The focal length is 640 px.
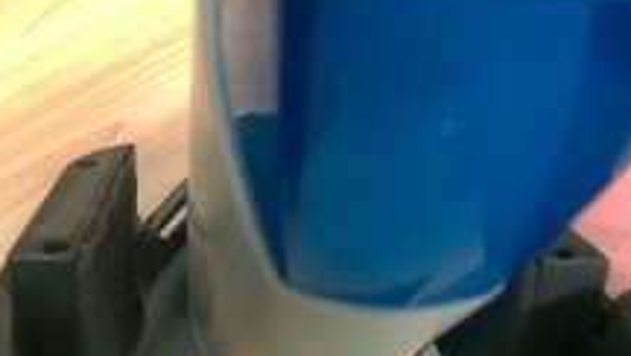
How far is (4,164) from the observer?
0.184m

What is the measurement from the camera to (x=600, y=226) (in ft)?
0.374

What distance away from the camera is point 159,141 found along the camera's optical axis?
197mm

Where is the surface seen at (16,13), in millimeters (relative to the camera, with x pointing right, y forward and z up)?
(-102, 203, 56)

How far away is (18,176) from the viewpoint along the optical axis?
184 mm

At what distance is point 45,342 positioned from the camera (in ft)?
0.239

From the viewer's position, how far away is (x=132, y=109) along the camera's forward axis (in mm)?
199

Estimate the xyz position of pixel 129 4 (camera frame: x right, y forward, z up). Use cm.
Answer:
(-6.5, 21.3, 6.0)

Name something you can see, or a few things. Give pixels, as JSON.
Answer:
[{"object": "blue bottle", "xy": [477, 77]}]

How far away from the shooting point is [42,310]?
72 mm

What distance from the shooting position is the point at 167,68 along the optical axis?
0.208 meters
